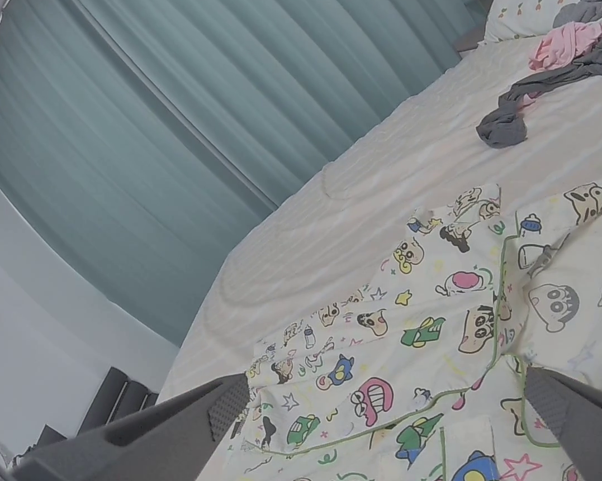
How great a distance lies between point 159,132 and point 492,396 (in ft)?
6.068

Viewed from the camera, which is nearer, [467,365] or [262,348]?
[467,365]

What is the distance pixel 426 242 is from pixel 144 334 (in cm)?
259.6

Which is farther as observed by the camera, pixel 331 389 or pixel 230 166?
pixel 230 166

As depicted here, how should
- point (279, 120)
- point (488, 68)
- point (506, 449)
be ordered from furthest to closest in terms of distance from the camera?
point (279, 120)
point (488, 68)
point (506, 449)

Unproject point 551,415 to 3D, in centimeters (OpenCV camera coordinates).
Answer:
(7.5, 5.8, 6.0)

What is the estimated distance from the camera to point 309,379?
36.7cm

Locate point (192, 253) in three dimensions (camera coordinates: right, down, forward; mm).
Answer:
(-738, 86, 1965)

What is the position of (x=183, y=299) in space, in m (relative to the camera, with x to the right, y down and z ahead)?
(-0.910, 0.443, 2.199)

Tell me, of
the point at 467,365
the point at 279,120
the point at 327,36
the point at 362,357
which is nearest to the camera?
the point at 467,365

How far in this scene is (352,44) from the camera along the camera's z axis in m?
1.236

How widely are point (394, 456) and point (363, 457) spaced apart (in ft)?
0.122

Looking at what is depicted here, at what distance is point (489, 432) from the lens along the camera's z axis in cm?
15.1

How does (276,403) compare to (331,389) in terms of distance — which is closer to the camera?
(331,389)

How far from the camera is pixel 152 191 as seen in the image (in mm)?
1770

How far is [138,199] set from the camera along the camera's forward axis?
1.806 m

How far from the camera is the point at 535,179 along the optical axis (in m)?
0.274

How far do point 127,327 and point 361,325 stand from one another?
250.8 centimetres

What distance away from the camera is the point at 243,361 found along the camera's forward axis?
577 mm

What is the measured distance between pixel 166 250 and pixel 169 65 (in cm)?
115.5

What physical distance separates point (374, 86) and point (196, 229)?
1356 mm

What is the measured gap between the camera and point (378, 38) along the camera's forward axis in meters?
1.203

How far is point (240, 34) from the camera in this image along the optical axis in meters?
1.277
